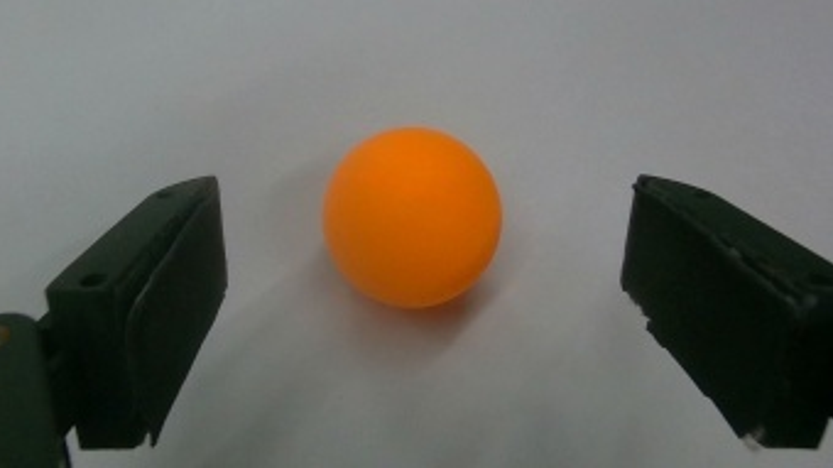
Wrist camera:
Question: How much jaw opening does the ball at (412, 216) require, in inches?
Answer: 1.5 inches.

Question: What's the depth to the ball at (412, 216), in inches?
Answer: 4.1 inches.

